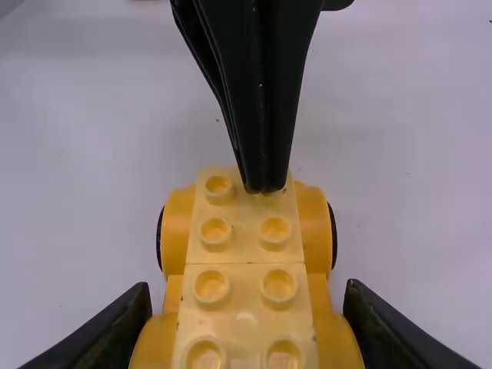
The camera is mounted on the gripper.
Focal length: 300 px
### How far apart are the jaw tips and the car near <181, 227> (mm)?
The gap is 31 millimetres.

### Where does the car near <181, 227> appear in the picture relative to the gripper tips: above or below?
The car near <181, 227> appears above the gripper tips in the picture.

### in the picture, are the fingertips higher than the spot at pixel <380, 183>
No.

